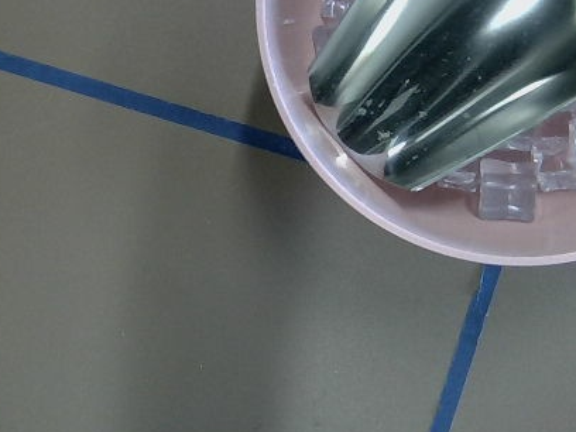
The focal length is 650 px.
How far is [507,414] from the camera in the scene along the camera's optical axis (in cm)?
35.4

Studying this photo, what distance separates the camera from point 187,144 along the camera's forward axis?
1.160 ft

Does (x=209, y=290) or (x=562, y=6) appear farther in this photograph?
(x=209, y=290)

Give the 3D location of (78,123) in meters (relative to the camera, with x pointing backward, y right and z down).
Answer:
(-0.357, -0.115, -0.051)

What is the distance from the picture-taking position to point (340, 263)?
0.353m

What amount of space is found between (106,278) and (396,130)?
0.605 feet

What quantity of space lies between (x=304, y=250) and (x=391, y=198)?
0.082m

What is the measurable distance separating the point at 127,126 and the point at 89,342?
0.122 m

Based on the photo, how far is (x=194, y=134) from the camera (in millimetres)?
353

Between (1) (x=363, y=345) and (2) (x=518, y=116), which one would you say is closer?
(2) (x=518, y=116)

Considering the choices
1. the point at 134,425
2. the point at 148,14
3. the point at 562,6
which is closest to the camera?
the point at 562,6

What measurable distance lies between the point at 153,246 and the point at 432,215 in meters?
0.157

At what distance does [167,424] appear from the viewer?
37.1 centimetres

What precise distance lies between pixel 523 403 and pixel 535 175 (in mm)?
132

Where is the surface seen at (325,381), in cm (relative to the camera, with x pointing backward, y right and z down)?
(-36.1, 2.0, 9.0)

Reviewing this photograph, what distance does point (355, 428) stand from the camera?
0.363m

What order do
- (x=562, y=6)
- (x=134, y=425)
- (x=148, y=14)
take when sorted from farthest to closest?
(x=134, y=425)
(x=148, y=14)
(x=562, y=6)

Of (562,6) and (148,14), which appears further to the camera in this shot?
(148,14)

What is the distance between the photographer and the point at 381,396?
0.359 meters

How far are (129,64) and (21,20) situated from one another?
0.213ft

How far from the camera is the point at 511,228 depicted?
286mm

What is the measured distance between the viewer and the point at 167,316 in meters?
0.365

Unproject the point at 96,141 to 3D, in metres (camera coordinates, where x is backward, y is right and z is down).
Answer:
(-0.358, -0.105, -0.041)
